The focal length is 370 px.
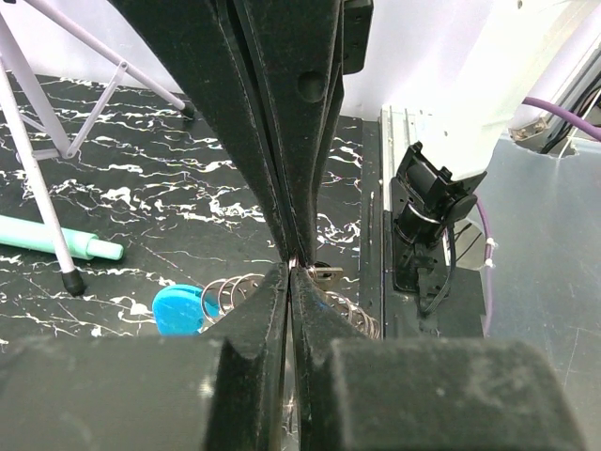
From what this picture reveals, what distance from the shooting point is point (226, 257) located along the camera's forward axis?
0.47m

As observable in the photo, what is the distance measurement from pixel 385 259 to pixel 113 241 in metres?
0.36

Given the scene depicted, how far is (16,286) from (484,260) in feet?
1.94

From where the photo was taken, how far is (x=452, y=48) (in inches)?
23.43

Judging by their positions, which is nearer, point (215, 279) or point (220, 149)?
point (215, 279)

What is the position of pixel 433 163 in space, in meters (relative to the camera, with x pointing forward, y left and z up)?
(0.392, -0.150, 0.069)

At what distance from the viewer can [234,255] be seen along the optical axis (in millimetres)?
477

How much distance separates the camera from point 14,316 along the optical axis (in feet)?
1.33

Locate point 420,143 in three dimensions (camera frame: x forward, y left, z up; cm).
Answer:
(40.0, -13.8, 9.3)

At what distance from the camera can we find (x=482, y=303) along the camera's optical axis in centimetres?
46.0

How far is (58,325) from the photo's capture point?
0.40 m

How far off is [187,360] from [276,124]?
0.08 meters

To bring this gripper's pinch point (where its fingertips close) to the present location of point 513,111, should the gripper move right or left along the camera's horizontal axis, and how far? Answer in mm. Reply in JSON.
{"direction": "right", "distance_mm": 203}

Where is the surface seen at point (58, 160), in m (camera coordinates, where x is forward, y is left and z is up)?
(0.557, 0.359, 0.105)

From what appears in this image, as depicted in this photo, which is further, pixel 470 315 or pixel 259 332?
pixel 470 315

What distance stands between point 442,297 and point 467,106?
225 mm

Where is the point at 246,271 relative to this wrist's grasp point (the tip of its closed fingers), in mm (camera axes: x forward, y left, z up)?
(314, 57, -35)

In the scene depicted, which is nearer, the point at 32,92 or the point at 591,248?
the point at 32,92

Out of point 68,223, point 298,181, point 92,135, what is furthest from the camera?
point 92,135

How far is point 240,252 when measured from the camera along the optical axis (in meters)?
0.48

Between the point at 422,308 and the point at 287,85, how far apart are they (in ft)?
1.33

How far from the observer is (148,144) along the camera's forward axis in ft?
1.94

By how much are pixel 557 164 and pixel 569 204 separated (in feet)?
0.31

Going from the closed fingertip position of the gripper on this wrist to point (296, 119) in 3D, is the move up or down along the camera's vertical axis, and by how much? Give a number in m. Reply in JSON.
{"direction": "up", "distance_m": 0.049}

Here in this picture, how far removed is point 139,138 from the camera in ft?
1.96

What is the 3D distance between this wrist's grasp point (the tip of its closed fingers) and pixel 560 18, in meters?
0.28

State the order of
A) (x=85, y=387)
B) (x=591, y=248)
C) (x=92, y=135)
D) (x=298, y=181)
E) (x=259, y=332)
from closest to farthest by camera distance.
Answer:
1. (x=85, y=387)
2. (x=259, y=332)
3. (x=298, y=181)
4. (x=591, y=248)
5. (x=92, y=135)
